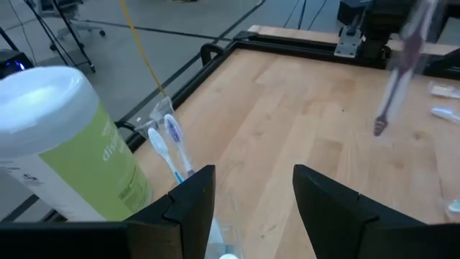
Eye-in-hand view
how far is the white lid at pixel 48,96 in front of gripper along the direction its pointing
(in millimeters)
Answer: 108
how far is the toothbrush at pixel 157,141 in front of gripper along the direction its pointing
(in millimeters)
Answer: 127
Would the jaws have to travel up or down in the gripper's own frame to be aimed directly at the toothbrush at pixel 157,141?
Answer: down
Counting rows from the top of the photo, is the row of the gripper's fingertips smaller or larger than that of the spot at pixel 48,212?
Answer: smaller
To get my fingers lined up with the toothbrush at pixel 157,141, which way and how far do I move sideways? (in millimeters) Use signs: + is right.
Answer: -88
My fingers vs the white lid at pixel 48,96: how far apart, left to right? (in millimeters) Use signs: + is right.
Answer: -175
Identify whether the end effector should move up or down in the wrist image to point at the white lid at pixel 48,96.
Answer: up
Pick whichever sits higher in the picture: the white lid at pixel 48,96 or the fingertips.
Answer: the white lid at pixel 48,96
